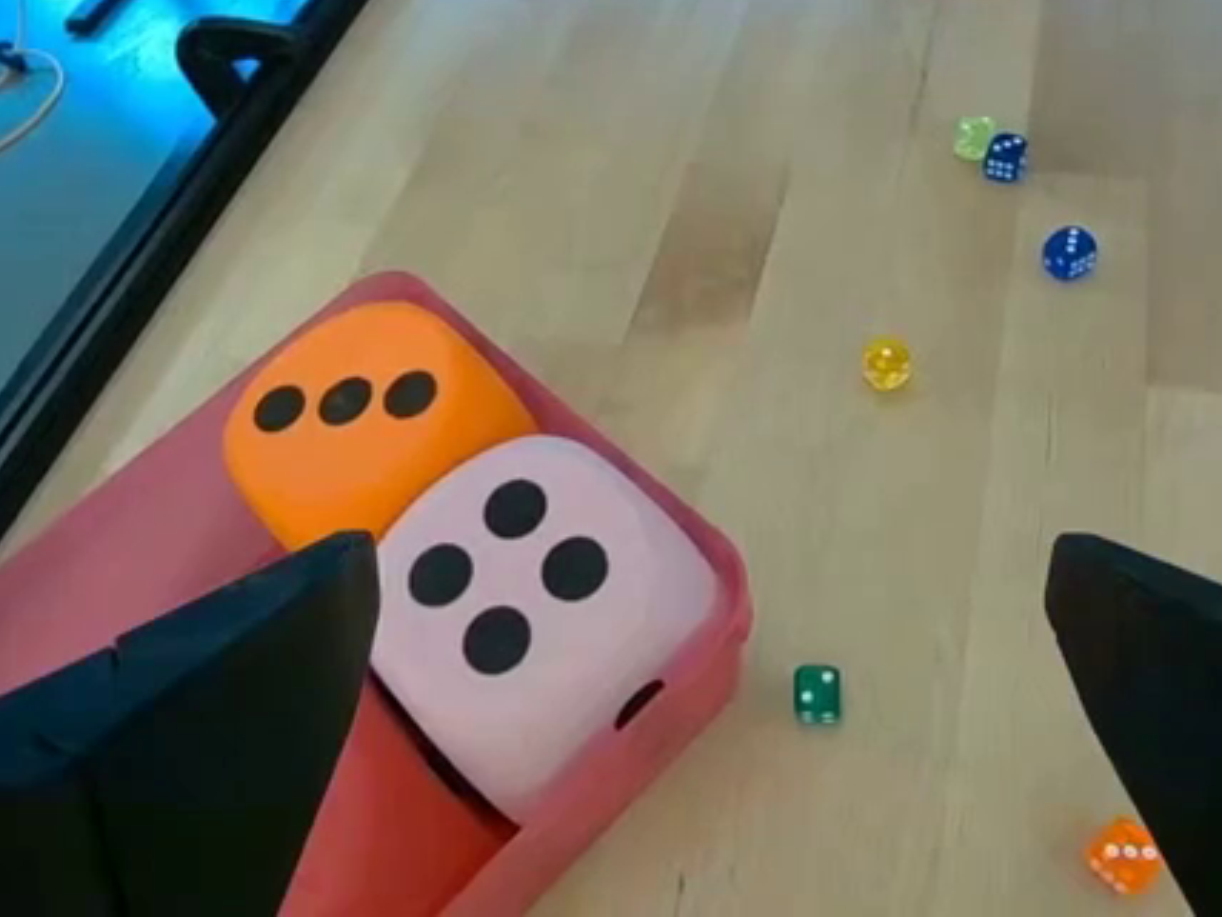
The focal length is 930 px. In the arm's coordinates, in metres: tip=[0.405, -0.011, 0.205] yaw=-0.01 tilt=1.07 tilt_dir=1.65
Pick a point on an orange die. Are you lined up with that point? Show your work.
Orange die: at (375, 415)
Spot straight below the gripper: below the image
Offset right in the image ≈ -0.104 m
Offset up in the image ≈ 0.128 m
Image right, in the arm's axes = (cos(yaw), sin(yaw)) = (cos(-0.01), sin(-0.01)) = (1.000, -0.010)
Image up, in the arm's axes = (-sin(yaw), cos(yaw)) = (0.010, 1.000)
Move = offset right · image right + offset up · image up = -0.104 · (1.000, -0.010) + 0.128 · (0.010, 1.000) = (-0.103, 0.129) m
Goal = tip + move = (0.405, -0.011) + (-0.103, 0.129) = (0.302, 0.118) m
Length of the move = √((-0.103)² + 0.129²) = 0.165 m
Lined up (within 0.02 m)? 0.165 ≥ 0.02, so no
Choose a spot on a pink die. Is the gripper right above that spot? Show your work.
Pink die: at (526, 589)
Spot straight below the gripper: below the image
Offset right in the image ≈ -0.054 m
Offset up in the image ≈ 0.064 m
Image right, in the arm's axes = (cos(yaw), sin(yaw)) = (cos(-0.01), sin(-0.01)) = (1.000, -0.010)
Image up, in the arm's axes = (-sin(yaw), cos(yaw)) = (0.010, 1.000)
Move = offset right · image right + offset up · image up = -0.054 · (1.000, -0.010) + 0.064 · (0.010, 1.000) = (-0.053, 0.065) m
Goal = tip + move = (0.405, -0.011) + (-0.053, 0.065) = (0.352, 0.054) m
Length of the move = √((-0.053)² + 0.065²) = 0.084 m
Lined up (within 0.02 m)? 0.084 ≥ 0.02, so no
